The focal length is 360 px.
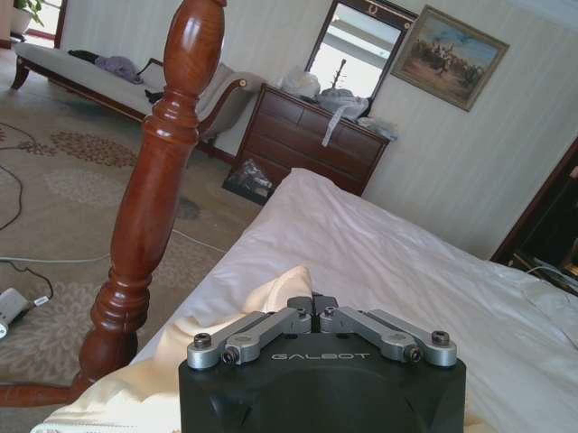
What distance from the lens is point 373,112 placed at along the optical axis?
3.380m

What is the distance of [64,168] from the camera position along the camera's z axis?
210.7 cm

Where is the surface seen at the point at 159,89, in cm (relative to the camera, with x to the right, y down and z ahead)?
(-122.3, -122.6, 329.6)

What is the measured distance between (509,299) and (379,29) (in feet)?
8.851

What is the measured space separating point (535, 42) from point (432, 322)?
338.1cm

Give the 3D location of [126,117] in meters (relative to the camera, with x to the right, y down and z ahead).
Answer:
(-1.661, -1.050, 3.586)

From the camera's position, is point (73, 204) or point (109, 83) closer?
point (73, 204)

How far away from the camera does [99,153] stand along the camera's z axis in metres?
2.505

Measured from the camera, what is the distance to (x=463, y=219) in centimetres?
358.8

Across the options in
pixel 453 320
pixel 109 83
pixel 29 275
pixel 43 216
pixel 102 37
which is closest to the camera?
pixel 453 320

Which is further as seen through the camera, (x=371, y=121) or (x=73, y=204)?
(x=371, y=121)

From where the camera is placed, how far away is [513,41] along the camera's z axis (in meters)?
3.066

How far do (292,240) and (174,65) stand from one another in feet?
1.634

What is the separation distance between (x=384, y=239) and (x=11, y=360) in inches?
46.43

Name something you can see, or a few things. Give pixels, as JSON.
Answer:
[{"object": "cream fabric", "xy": [262, 299]}]

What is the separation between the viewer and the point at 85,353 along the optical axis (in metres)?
0.692

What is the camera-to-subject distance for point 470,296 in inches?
44.06

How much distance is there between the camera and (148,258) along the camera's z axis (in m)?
0.641
